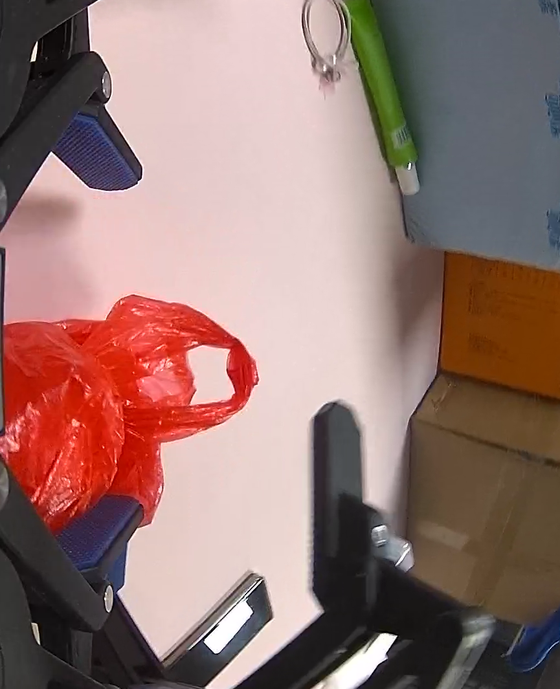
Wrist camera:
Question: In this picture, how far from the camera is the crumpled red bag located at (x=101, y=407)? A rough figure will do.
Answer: 5 inches

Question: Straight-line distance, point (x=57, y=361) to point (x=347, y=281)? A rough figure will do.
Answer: 9 inches

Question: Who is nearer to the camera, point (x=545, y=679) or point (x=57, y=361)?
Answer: point (x=57, y=361)

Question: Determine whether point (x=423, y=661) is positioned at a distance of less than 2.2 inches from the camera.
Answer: no

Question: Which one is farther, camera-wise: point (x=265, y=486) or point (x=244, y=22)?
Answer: point (x=265, y=486)

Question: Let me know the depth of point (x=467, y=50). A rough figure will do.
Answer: 10 inches

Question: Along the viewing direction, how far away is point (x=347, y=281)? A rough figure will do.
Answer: 13 inches

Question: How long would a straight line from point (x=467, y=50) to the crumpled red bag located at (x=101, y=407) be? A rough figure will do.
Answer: 12 inches

